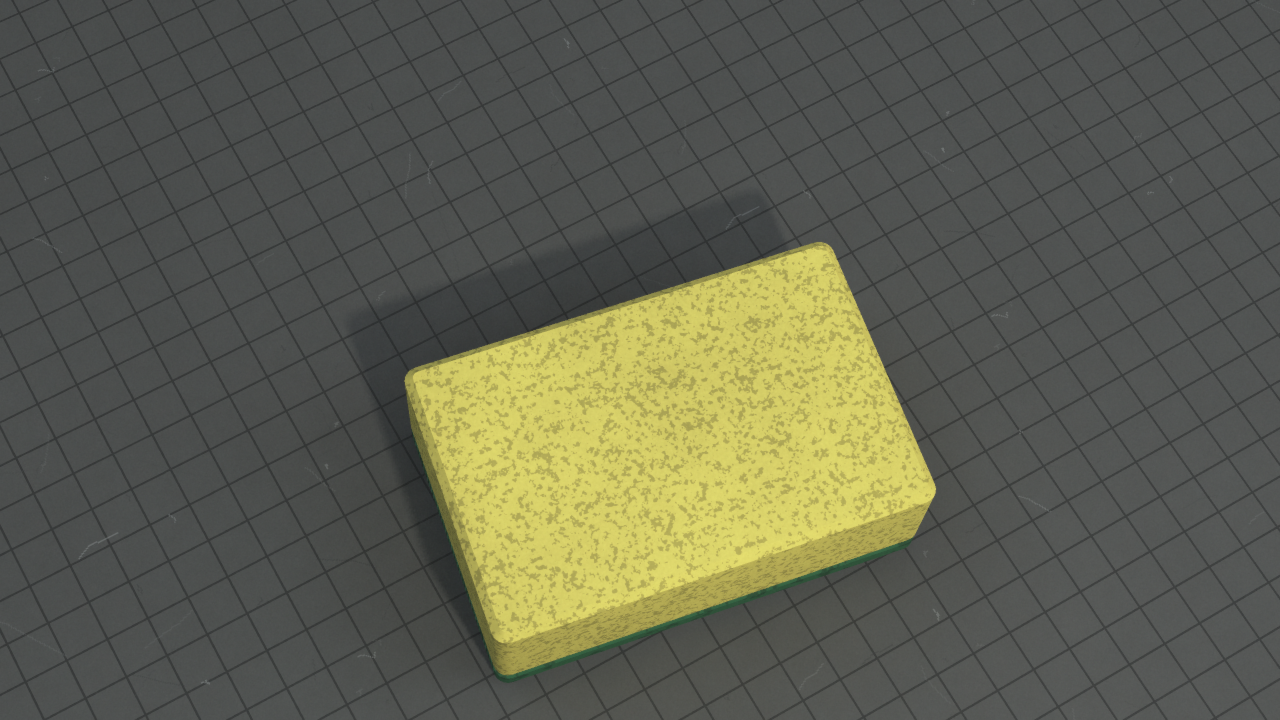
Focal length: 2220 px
the depth at the sponge at (666,459)?
20 inches
the depth at the surface at (1149,642)?
21 inches
the depth at the surface at (670,373)?
20 inches
the depth at the surface at (608,613)?
20 inches
the depth at the surface at (853,218)?
23 inches
the depth at the surface at (1172,358)?
22 inches
What's the distance from my viewpoint to the surface at (1032,687)?
21 inches
